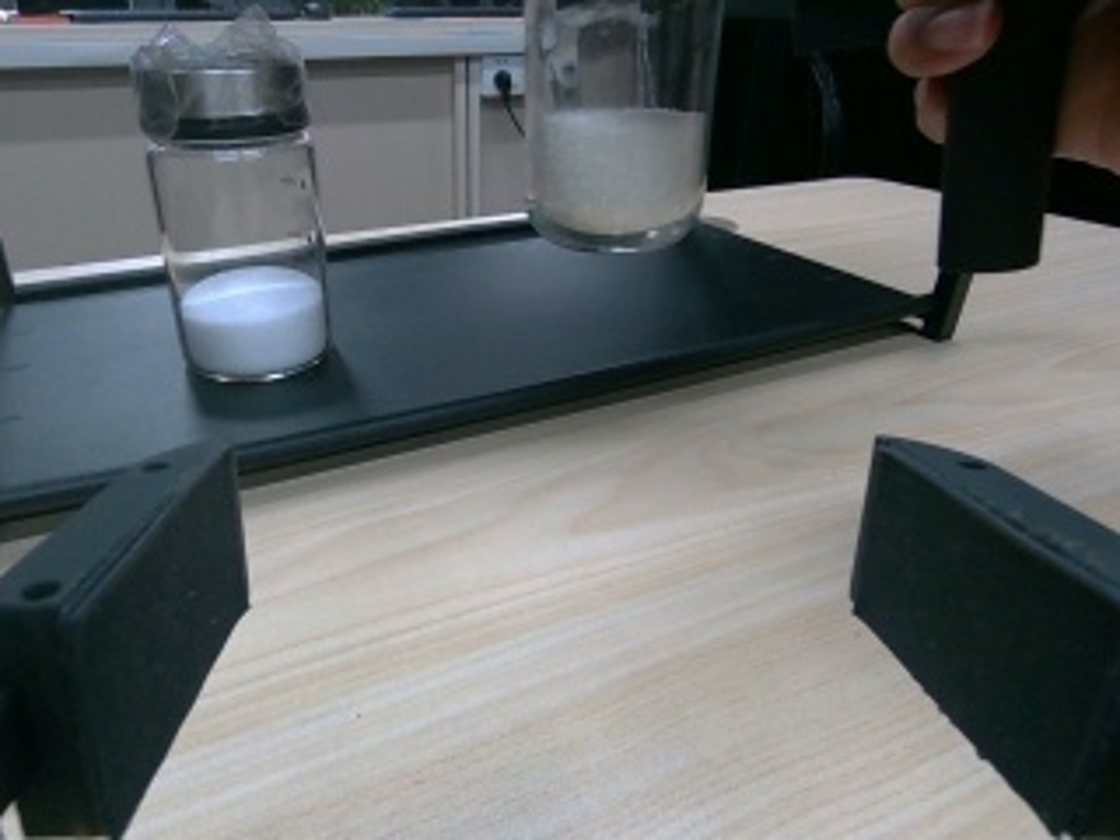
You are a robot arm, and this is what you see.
check: width of the small jar seen at (232, 162) < 1.4 inches?
Answer:
No
Looking at this picture, how long is the small jar seen at (232, 162)? Use inches.
Answer:
My estimate is 4.1 inches.
Please tell me the depth of the small jar seen at (232, 162) as seen from the camera. Use inches.
Answer:
9.6 inches from the camera.
